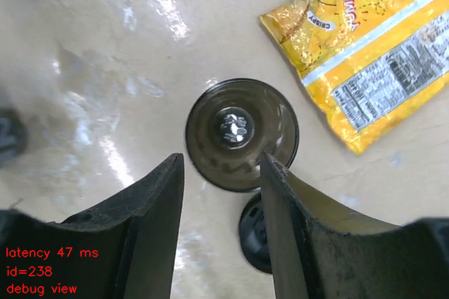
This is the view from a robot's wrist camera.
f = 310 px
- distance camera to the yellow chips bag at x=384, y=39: 0.309 meters
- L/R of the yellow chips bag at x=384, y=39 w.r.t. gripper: Right
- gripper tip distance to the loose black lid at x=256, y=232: 0.199 meters
